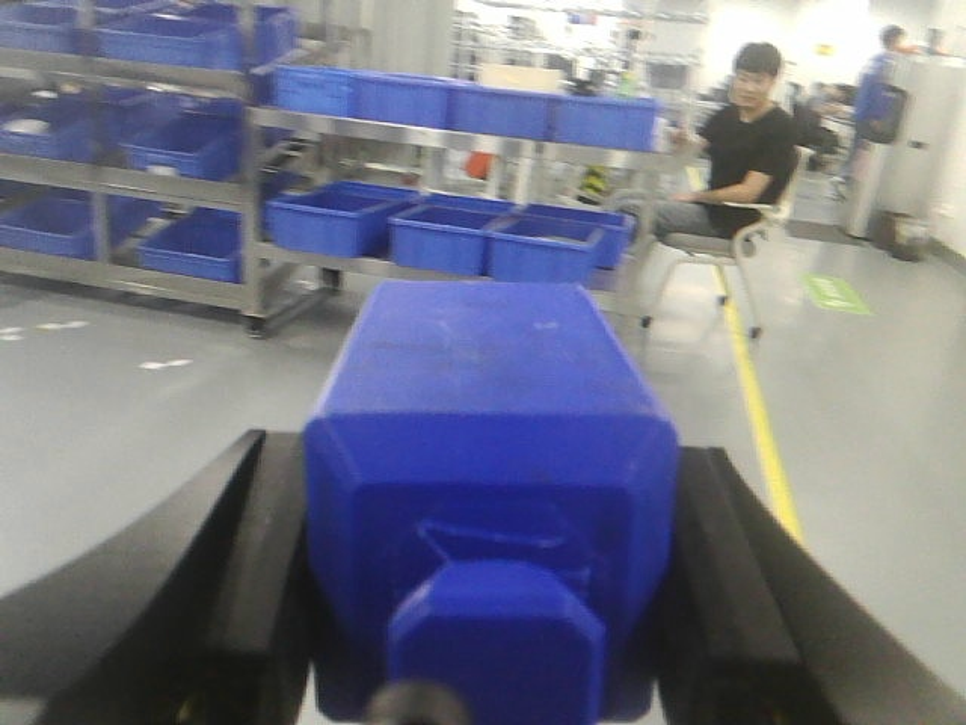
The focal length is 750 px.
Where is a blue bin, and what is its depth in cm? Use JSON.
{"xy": [488, 426], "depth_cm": 8.6}
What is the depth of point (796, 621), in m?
0.076
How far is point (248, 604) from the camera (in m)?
0.080
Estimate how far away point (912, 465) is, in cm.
239.1
